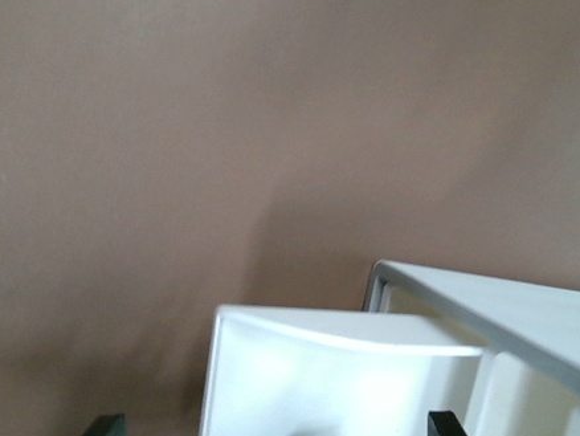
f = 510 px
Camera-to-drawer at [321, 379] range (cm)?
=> 32.5cm
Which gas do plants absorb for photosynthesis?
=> Carbon dioxide
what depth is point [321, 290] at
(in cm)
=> 40.4cm
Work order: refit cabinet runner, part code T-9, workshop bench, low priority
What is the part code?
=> The part code is T-9.
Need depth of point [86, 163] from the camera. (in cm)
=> 34.7cm
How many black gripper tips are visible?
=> Two
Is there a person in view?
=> No
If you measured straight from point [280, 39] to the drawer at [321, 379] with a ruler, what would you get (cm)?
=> 23.4cm
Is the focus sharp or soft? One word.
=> Soft
